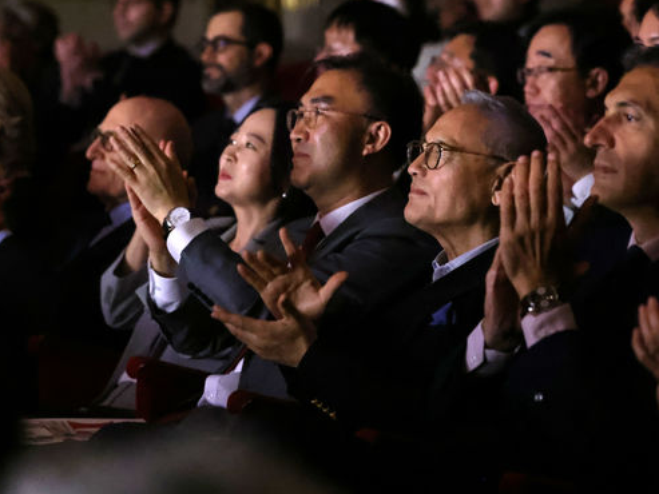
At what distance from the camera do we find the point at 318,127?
18.9 ft

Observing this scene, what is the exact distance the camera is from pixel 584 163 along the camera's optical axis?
5.80m

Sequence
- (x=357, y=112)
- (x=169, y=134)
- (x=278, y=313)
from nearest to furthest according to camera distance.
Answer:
(x=278, y=313) → (x=357, y=112) → (x=169, y=134)

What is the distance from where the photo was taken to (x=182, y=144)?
6.94 meters

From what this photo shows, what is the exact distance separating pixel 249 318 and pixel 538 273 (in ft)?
2.66

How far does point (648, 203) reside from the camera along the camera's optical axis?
4.51 meters

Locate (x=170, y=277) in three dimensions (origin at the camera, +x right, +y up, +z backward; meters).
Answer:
(-0.32, -0.06, -5.63)

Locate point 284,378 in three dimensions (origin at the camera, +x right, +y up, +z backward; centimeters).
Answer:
(-8, -24, -513)

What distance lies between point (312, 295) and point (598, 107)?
198 cm

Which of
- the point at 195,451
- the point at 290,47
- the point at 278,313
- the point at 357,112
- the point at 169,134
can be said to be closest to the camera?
the point at 195,451

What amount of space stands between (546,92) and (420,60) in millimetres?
2516

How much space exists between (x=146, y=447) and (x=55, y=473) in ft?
0.33

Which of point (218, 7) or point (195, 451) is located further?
point (218, 7)

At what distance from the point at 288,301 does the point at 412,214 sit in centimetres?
44

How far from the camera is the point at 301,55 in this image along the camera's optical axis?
1231 centimetres

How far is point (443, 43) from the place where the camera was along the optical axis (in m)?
9.05

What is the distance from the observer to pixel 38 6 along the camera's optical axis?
11.1 meters

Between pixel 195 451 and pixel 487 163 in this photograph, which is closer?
pixel 195 451

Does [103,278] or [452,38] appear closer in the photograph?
[103,278]

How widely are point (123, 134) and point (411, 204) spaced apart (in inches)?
26.2

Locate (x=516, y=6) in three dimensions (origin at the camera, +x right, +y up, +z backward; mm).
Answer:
(648, 836, -9544)

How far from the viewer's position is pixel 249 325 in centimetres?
472

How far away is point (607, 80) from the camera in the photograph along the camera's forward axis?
6471 mm
